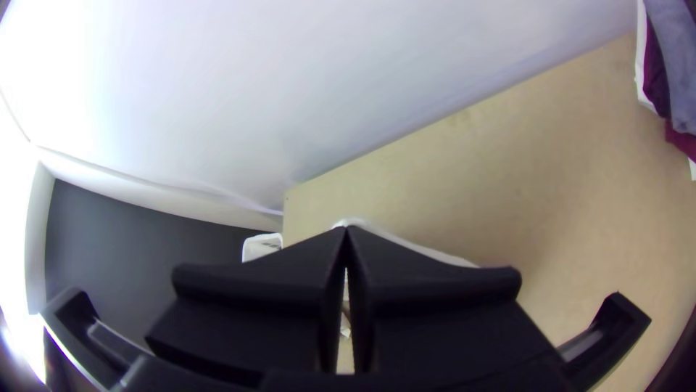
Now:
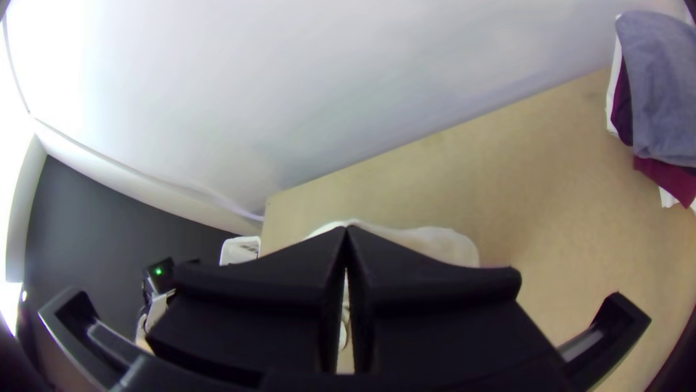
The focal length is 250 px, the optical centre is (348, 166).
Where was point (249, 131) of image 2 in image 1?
[257, 127]
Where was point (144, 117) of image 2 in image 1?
[145, 126]
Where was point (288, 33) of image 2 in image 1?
[290, 16]
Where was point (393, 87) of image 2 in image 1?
[411, 65]
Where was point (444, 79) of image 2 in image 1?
[465, 53]
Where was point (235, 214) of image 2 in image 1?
[254, 211]
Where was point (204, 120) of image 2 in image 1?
[208, 121]
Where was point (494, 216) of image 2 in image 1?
[532, 199]
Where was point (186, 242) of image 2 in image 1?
[205, 245]
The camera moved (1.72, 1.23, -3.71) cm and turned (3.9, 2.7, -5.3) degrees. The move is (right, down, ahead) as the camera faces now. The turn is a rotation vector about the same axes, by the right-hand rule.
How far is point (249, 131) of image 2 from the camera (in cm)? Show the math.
Match in image 1: (257, 127)
Lens distortion: too large to triangulate
Estimated depth ≈ 56.2 cm
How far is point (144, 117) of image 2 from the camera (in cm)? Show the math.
Match in image 1: (145, 126)
Lens distortion: too large to triangulate
Estimated depth ≈ 49.0 cm
